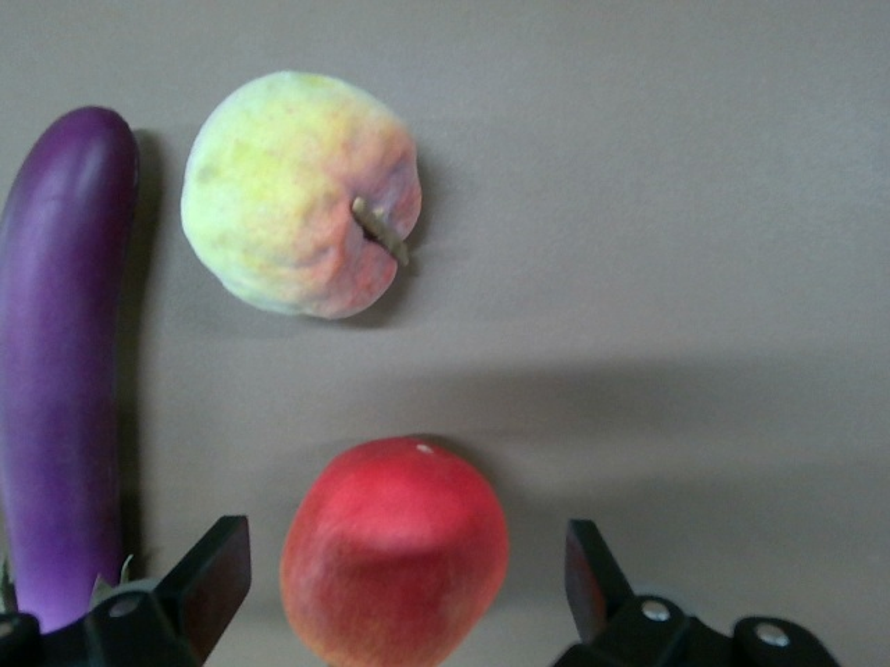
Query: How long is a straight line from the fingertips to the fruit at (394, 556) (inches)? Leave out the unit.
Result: 0.4
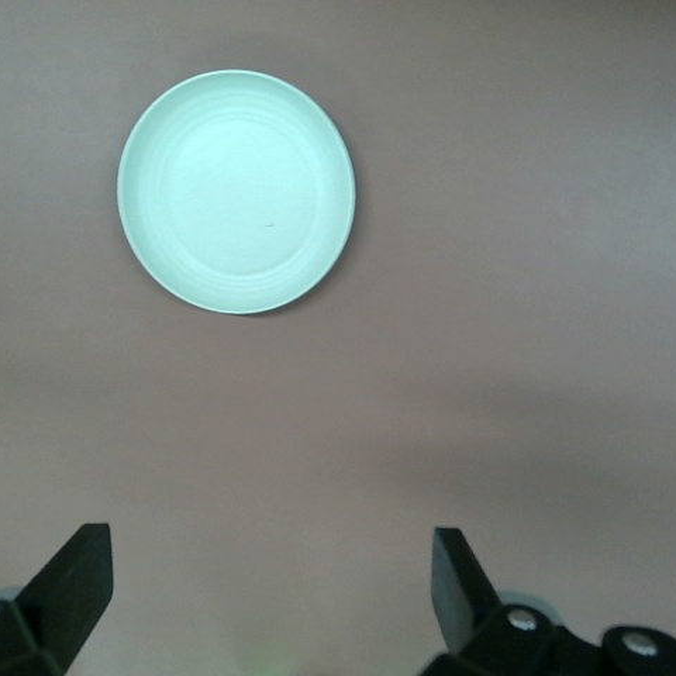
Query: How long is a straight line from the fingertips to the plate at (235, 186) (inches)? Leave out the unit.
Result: 17.3
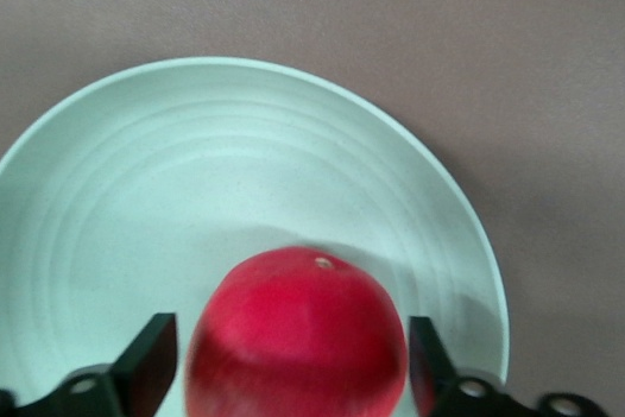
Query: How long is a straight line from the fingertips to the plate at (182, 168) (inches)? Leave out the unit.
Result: 3.4
